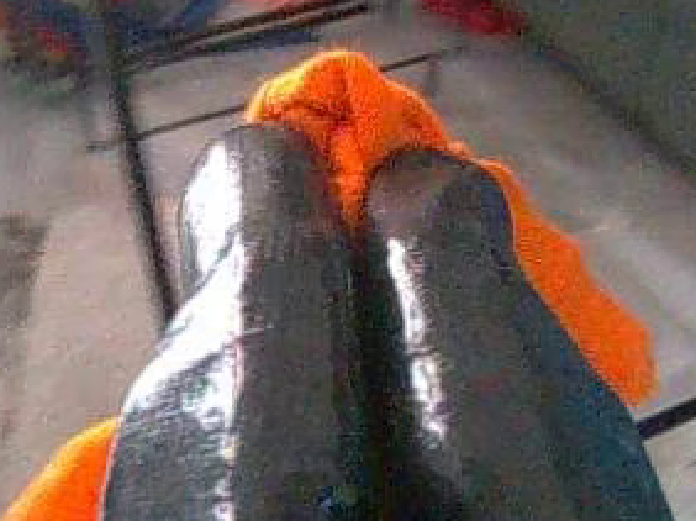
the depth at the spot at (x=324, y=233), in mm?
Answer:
79 mm
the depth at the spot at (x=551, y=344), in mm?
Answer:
70 mm
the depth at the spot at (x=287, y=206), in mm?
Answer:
81 mm
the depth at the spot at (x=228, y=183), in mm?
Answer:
86 mm
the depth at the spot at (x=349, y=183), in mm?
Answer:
94 mm
